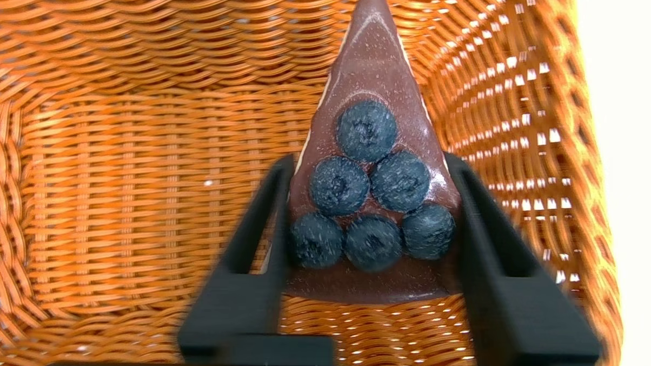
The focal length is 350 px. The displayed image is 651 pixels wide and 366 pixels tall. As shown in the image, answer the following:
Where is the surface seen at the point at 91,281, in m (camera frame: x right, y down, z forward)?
(-0.125, 0.053, 0.190)

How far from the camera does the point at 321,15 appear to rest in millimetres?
162

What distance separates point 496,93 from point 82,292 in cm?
22.8

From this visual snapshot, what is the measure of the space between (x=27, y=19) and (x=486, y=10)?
0.639ft

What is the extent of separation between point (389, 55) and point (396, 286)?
2.71 inches

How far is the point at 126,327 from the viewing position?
17.6 cm

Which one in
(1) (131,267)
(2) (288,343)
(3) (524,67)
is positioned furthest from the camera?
(1) (131,267)

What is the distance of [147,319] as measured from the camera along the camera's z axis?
0.18 meters

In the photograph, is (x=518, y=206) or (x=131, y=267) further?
(x=131, y=267)

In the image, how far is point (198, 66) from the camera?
185mm

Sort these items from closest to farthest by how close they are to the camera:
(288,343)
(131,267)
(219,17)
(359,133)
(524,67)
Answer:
1. (288,343)
2. (359,133)
3. (524,67)
4. (219,17)
5. (131,267)

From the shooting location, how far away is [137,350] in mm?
161

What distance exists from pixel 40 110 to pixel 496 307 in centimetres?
23.9

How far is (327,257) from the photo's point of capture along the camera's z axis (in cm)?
9.9

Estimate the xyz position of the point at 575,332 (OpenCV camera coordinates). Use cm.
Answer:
(5.1, 3.0, 6.9)

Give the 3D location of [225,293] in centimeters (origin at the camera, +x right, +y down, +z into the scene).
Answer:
(-2.3, 2.5, 8.0)

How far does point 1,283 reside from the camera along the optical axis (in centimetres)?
17.7

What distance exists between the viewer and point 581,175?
12.0 centimetres

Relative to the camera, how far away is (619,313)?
0.378 feet

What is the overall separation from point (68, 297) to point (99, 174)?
66 millimetres

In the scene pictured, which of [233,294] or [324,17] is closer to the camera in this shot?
[233,294]

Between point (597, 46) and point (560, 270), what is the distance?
0.18 meters

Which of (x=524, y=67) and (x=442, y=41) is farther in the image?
(x=442, y=41)
